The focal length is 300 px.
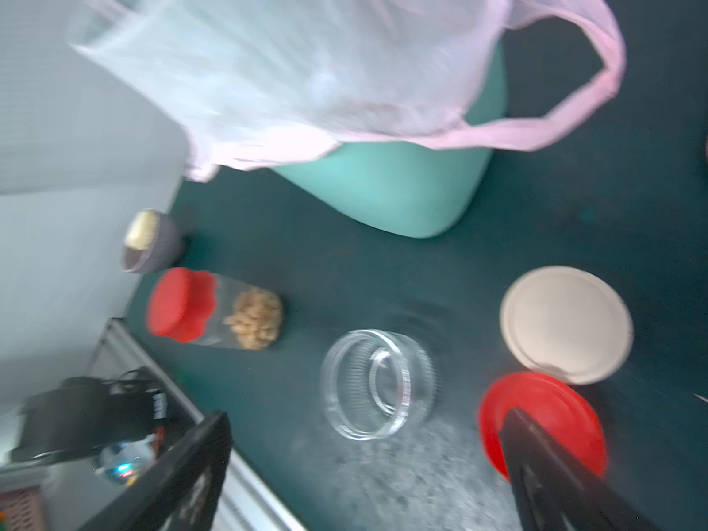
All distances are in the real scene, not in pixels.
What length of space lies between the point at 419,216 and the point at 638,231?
165mm

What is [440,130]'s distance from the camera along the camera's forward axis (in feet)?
0.563

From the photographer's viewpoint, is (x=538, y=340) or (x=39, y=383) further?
(x=39, y=383)

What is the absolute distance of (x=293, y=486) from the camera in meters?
0.322

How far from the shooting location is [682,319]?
0.639 feet

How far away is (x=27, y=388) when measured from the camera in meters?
0.607

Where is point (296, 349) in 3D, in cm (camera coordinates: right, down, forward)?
(-6.9, 9.5, 36.7)

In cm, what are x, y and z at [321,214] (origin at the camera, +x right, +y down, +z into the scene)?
(-4.4, -6.5, 40.8)

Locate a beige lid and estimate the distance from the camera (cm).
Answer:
(567, 325), 21.7 cm

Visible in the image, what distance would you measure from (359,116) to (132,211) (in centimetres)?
71.6

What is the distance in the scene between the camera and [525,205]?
269 mm

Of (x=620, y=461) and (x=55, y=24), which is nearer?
(x=620, y=461)

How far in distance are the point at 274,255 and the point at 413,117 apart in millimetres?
319

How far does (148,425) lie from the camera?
43.2 centimetres

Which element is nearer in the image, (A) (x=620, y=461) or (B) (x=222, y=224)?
(A) (x=620, y=461)

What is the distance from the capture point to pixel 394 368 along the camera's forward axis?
0.291 m

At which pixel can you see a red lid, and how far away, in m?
[179, 305], 0.293 m

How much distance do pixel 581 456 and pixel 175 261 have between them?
63.8 cm

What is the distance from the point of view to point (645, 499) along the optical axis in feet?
0.603
